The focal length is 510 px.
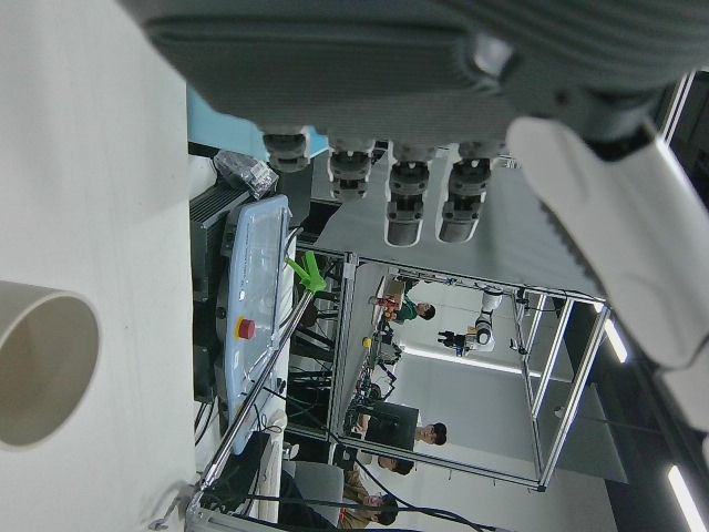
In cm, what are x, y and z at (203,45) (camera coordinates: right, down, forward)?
(-2.4, -3.4, 8.1)

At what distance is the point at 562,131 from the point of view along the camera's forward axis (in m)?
0.079

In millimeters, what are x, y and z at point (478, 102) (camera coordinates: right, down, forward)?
(20, -26, 83)

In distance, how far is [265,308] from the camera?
869 mm

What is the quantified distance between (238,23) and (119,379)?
0.496 meters

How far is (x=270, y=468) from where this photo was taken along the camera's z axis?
55.13 inches

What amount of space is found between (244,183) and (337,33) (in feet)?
2.455

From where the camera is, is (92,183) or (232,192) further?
(232,192)

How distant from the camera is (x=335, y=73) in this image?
0.269 ft

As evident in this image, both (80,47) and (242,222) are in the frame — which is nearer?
(80,47)

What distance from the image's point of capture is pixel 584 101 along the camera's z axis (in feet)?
0.235

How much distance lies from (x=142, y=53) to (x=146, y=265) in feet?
0.645

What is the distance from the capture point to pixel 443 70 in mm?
77

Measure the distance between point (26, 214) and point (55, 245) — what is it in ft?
0.128

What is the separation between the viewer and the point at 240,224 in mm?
702

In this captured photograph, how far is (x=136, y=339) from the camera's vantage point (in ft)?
1.695

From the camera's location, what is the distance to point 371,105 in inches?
3.48

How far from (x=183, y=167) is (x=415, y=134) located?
495mm

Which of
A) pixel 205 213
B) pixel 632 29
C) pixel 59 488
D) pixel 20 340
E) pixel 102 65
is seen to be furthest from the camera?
pixel 205 213

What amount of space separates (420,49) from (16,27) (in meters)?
0.347

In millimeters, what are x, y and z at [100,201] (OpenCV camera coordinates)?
(-212, -52, 425)

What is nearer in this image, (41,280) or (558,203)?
(558,203)

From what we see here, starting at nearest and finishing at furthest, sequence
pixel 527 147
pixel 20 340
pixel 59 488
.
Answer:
pixel 527 147
pixel 20 340
pixel 59 488
